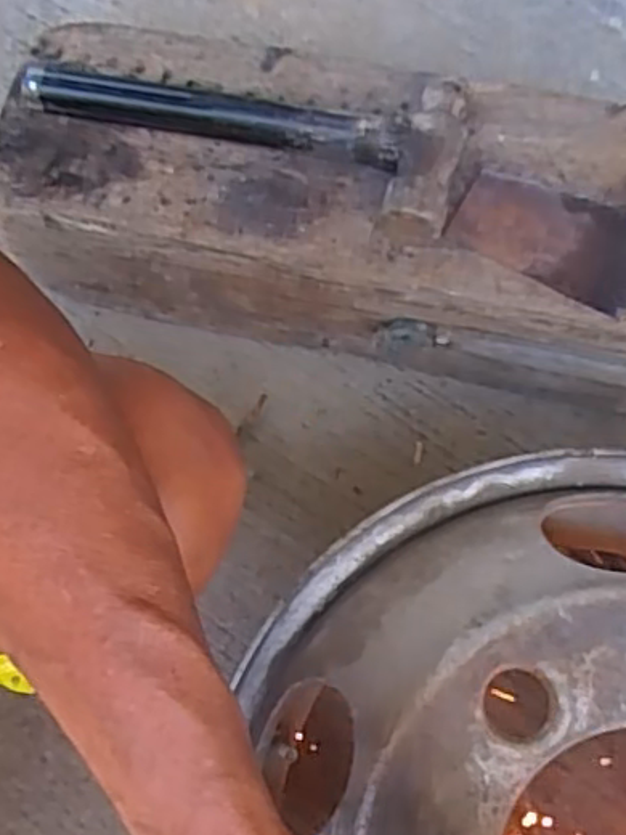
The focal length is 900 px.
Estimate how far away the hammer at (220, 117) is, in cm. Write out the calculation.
Opposite edges: (28, 103), (473, 126)
Physical size across the view ≈ 28.1 cm
Size in pixels = √((473 − 28)² + (126 − 103)²) = 446 px
Depth = focal length × physical size ÷ size in pixels = 900 × 28.1 ÷ 446 = 56.7 cm
